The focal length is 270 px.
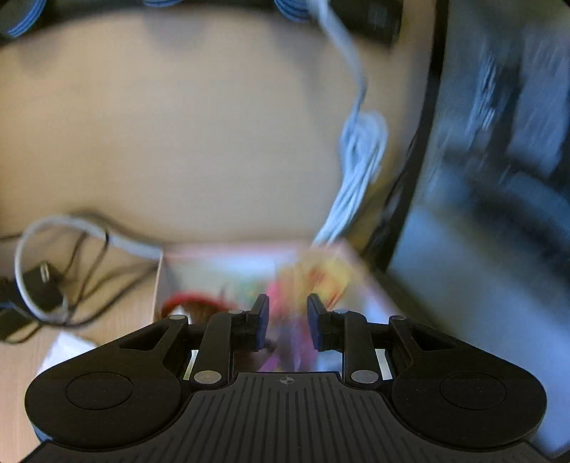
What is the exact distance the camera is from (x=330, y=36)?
220mm

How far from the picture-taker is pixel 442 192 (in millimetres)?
239

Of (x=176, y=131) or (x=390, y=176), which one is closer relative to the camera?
(x=176, y=131)

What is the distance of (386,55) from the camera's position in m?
0.239

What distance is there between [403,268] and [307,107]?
0.719 ft

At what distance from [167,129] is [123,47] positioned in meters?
0.112

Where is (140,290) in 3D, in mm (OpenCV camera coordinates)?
(-157, 59, 256)

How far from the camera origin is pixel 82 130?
21.5cm

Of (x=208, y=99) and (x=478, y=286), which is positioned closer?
(x=478, y=286)

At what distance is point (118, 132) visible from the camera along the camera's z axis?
23.0cm

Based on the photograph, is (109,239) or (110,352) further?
(109,239)

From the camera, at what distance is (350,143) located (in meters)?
0.290

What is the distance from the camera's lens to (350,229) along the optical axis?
336mm

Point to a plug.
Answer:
(42, 281)

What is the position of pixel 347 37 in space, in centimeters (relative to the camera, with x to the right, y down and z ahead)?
(6.7, -21.5, 22.2)

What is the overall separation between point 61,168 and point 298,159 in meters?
0.290

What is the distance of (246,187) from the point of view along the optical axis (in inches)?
11.66

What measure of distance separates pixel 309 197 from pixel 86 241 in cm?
28.6
